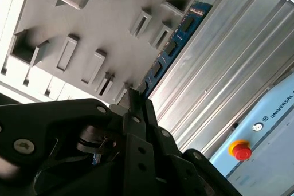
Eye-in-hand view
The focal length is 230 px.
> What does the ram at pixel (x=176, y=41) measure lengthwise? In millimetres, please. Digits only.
61
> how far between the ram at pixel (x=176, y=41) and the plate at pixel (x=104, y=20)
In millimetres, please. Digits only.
217
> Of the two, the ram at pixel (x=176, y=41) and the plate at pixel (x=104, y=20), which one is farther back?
plate
